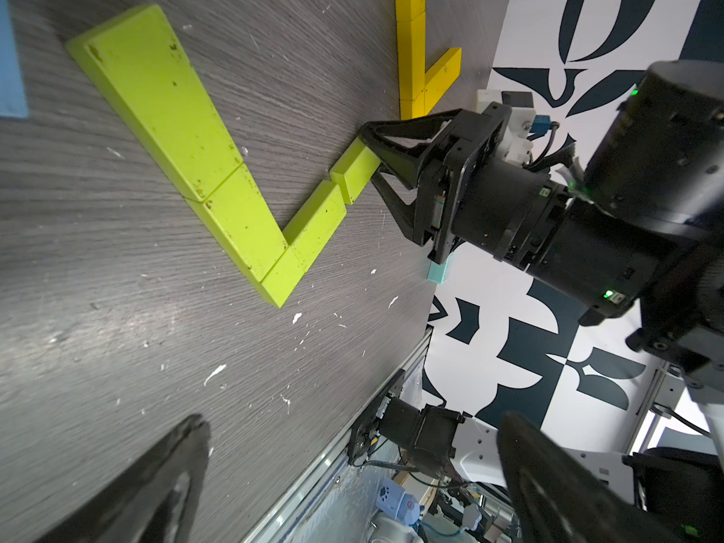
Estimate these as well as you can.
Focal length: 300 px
how far the spot at pixel column 286, row 465 from the spot at pixel column 4, row 258
I need it in inches.
11.3
Give me the depth of the spot at pixel column 116, row 78. I need it in inches.
3.5
Give me the range from the camera to the spot at pixel column 686, row 335. I need it in inches.
6.0
Give me the depth of the spot at pixel column 706, row 282. I need it in inches.
5.9
The spot at pixel column 286, row 465: how much farther than the spot at pixel column 4, row 258? I need it in inches.
8.5
please estimate depth for the spot at pixel column 295, row 466
I need it in inches.
12.8
distance camera the spot at pixel column 660, row 107
I need it in inches.
5.1
